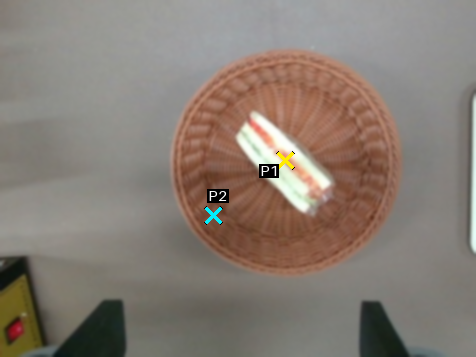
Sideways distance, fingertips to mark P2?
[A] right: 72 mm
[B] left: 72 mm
B
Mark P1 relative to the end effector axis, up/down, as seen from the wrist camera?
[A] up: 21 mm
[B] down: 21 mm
A
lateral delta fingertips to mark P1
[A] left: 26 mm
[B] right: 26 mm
B
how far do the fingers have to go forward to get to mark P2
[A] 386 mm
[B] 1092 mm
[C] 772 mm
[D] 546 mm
A
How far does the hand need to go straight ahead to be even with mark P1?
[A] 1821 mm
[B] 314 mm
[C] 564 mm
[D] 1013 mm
B
